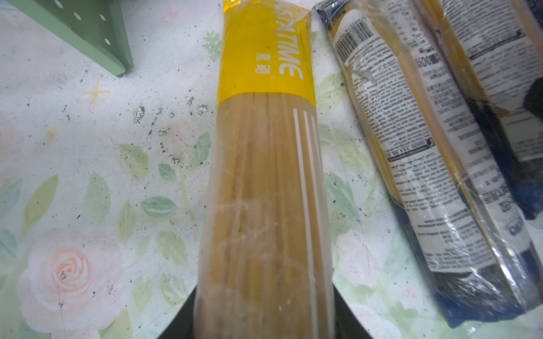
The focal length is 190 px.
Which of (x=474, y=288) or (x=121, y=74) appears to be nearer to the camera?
(x=474, y=288)

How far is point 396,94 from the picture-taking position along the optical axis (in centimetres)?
15.0

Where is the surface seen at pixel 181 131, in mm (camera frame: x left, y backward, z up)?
(87, -199, 31)

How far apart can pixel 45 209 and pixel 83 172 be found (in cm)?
5.3

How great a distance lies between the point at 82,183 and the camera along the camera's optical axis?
20.1 centimetres

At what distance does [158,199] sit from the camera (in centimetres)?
19.1

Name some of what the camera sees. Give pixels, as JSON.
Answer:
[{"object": "yellow bag", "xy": [265, 175]}]

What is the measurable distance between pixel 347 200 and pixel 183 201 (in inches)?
6.16

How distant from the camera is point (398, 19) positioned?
6.38 inches

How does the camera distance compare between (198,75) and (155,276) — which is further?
(198,75)

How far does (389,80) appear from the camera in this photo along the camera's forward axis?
0.152m

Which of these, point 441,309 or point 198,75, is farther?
point 198,75

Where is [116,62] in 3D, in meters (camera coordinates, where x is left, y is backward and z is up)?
(0.147, -0.189, 0.093)

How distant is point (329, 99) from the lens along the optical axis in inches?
7.43

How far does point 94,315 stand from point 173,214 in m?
0.115

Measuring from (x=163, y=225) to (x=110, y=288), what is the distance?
0.075 meters

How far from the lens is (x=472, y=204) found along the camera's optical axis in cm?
13.7

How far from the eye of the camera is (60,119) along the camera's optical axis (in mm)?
214
